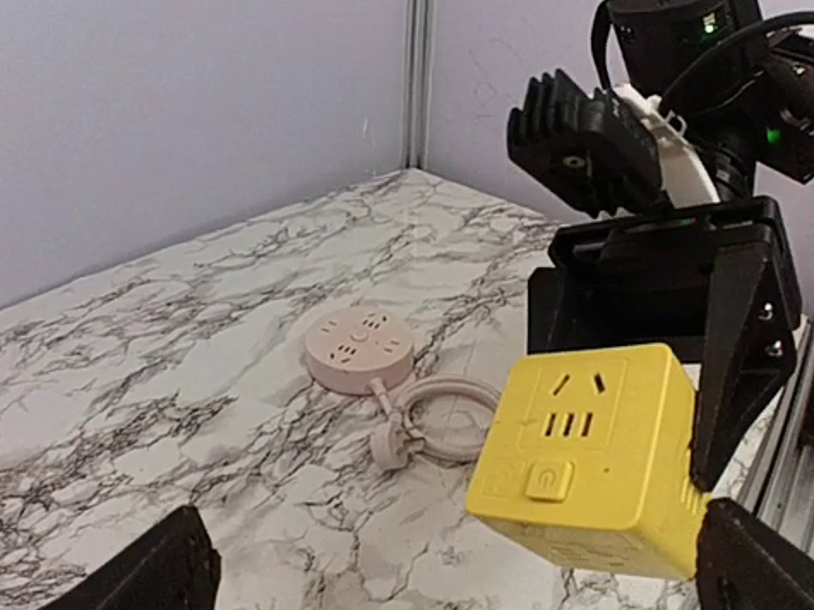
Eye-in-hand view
If one person said the yellow cube adapter is left of the pink round socket hub and another said the pink round socket hub is left of the yellow cube adapter, which claim would be wrong, the first claim or the second claim?
Answer: the first claim
If the photo is flipped horizontally, on which side of the yellow cube adapter would the pink round socket hub appear: left or right?
Answer: right
A rope from the camera is just long enough to reach the yellow cube adapter. Would it reach the pink round socket hub too?
Answer: no
